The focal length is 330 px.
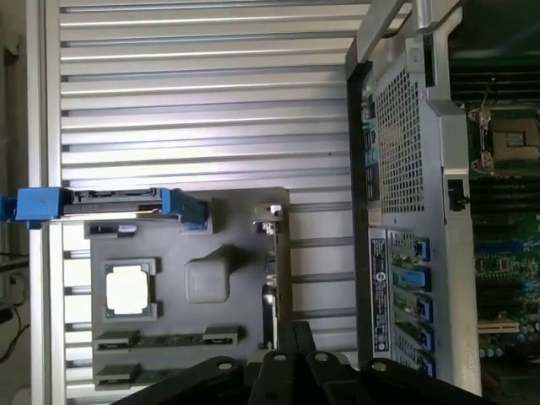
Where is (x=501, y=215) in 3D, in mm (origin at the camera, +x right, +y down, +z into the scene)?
(250, 10, 354)

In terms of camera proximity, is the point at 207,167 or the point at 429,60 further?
the point at 207,167

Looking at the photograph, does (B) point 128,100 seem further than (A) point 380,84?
Yes

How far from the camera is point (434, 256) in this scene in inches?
8.40

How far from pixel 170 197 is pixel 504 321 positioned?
361 millimetres

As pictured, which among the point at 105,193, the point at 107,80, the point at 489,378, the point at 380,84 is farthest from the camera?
the point at 107,80

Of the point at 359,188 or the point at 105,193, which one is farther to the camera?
the point at 359,188

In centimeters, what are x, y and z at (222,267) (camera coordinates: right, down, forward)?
(-3.1, 4.1, 22.0)

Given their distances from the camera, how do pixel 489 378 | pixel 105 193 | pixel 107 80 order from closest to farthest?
pixel 105 193 → pixel 489 378 → pixel 107 80

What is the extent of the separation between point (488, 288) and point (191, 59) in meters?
0.411

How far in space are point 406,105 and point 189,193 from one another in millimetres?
232

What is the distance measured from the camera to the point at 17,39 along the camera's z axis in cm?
118.6

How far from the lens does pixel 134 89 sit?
37.2 cm

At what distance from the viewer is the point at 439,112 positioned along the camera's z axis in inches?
8.09

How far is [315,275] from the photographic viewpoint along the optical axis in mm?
367

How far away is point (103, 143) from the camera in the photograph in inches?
14.53

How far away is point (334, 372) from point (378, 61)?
0.300 metres

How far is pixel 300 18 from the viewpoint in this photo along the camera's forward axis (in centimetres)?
38.3

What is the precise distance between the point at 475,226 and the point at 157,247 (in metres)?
0.343

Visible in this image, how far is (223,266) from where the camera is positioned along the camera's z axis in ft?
0.724

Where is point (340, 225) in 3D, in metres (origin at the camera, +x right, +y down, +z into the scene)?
(0.079, 0.022, 0.370)

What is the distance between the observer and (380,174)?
310mm

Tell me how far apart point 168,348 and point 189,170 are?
18.6 cm
